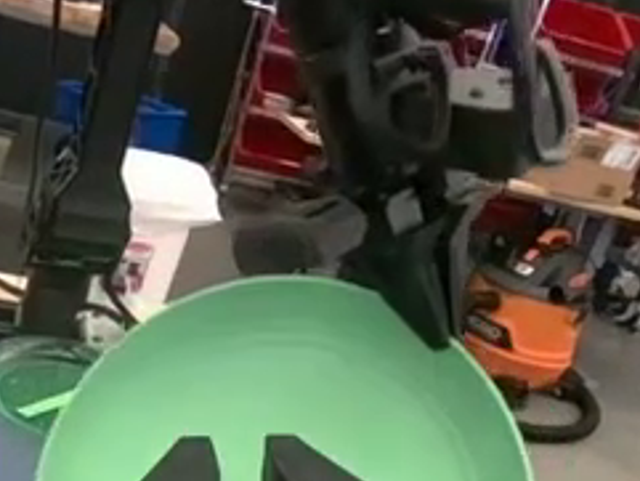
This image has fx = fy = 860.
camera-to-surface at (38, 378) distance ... 0.66 m
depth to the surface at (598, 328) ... 4.78 m
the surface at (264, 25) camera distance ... 4.09 m
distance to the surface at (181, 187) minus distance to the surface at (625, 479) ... -0.66 m
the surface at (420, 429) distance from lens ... 0.43 m
